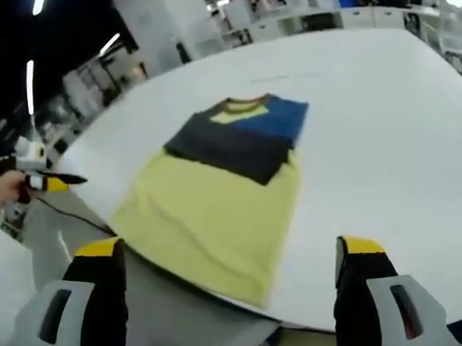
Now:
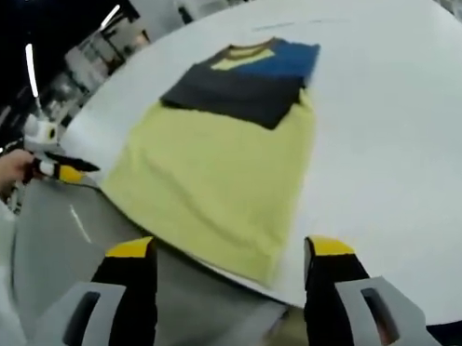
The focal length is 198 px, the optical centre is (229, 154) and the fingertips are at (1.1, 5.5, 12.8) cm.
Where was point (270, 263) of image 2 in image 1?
[263, 290]
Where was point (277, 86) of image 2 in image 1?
[269, 145]
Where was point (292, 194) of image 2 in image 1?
[280, 239]
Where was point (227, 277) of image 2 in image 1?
[227, 302]
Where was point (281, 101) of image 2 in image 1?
[273, 160]
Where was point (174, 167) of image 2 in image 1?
[180, 213]
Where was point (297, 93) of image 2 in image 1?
[286, 153]
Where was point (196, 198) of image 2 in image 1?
[200, 240]
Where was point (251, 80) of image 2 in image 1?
[247, 137]
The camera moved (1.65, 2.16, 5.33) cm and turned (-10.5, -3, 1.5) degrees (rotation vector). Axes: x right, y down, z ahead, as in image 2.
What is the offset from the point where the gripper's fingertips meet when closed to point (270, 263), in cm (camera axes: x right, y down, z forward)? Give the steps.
Match in image 1: (263, 290)
Lens distortion: too large to triangulate
Depth ≈ 14.7 cm
Right of the camera ≈ 3.5 cm
Down from the camera ≈ 9.2 cm
Offset = (right, down, depth) - fingertips = (3.5, 9.2, 14.7) - (1.1, 5.5, 12.8) = (2.4, 3.7, 1.9) cm
Between the fingers? no
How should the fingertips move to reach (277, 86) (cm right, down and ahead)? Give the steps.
Match in image 1: (269, 145)
Lens distortion: too large to triangulate
Depth ≈ 27.0 cm
Right of the camera ≈ 6.9 cm
Down from the camera ≈ -9.9 cm
Offset = (right, down, depth) - fingertips = (6.9, -9.9, 27.0) - (1.1, 5.5, 12.8) = (5.8, -15.4, 14.2) cm
Between the fingers? no
